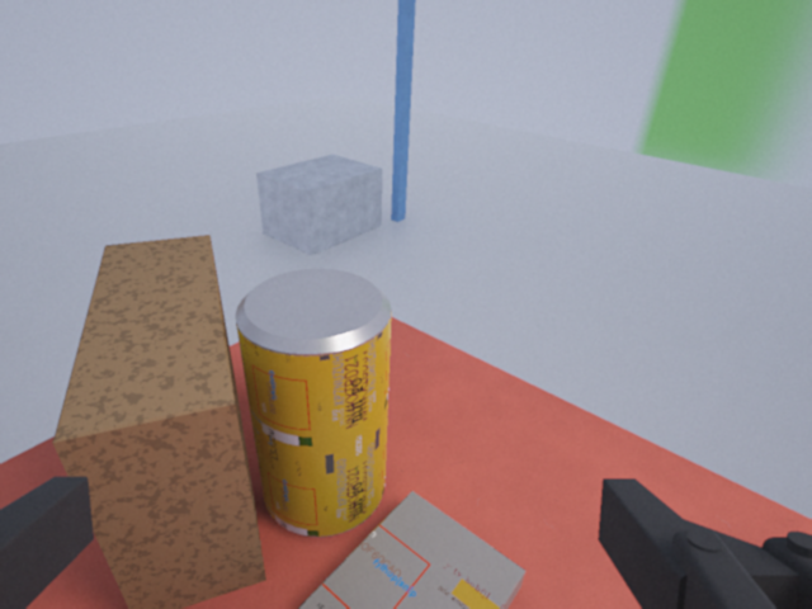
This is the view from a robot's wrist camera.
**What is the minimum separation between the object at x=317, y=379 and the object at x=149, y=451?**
0.5 cm.

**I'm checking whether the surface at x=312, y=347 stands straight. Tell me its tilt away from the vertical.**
44°.

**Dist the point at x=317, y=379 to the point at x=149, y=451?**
6.2 cm.

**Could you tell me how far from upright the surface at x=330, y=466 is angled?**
0°.

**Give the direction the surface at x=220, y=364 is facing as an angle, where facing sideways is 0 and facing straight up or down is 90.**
89°.

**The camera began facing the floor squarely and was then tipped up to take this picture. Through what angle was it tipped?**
58°.

